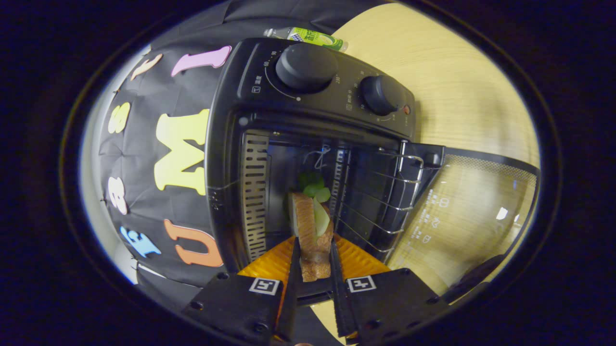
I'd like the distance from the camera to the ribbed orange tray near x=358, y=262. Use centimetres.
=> About 8.5 cm
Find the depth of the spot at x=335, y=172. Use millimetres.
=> About 221 mm
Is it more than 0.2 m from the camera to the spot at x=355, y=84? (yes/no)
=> No
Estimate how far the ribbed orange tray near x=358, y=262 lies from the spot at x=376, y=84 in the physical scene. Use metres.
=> About 0.143 m
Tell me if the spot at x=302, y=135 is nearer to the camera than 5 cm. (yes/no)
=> No
